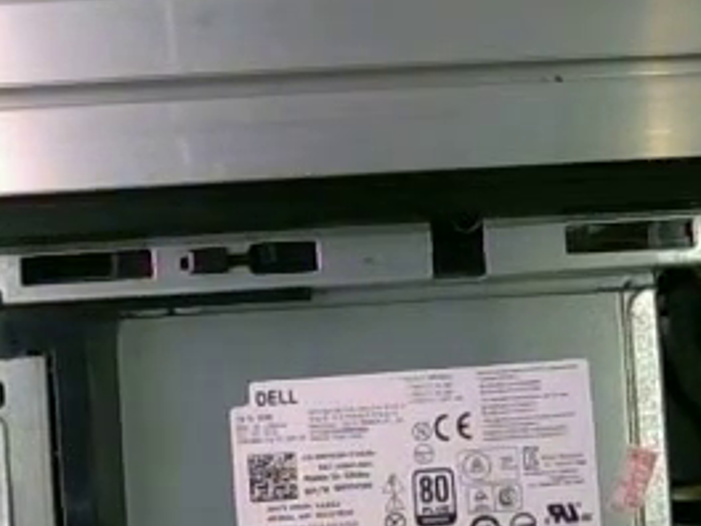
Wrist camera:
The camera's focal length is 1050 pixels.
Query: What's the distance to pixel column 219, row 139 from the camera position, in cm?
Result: 38.9
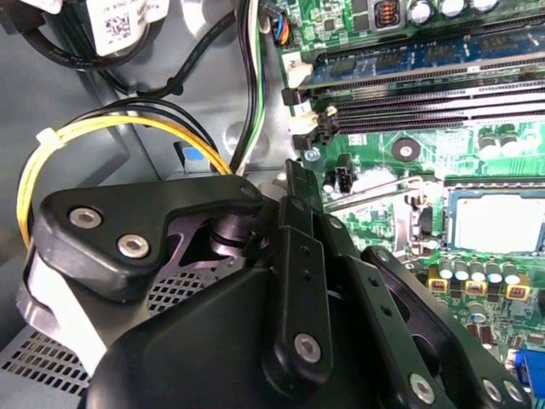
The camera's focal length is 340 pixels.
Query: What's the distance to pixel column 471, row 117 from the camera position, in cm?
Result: 12.7
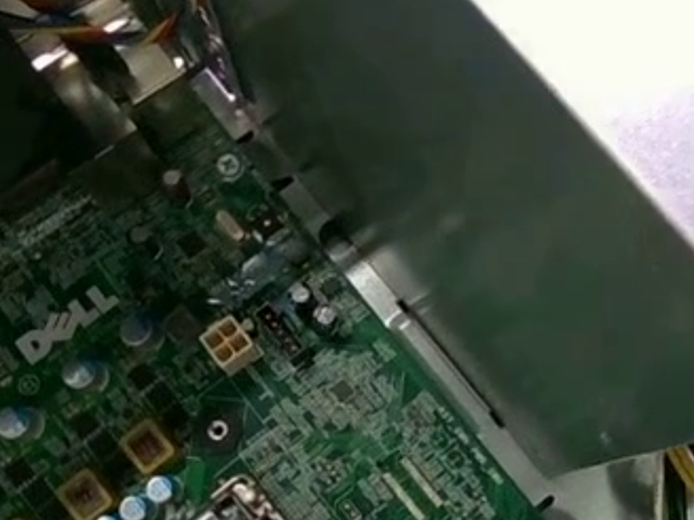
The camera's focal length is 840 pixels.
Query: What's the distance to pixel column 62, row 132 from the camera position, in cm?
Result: 17.9
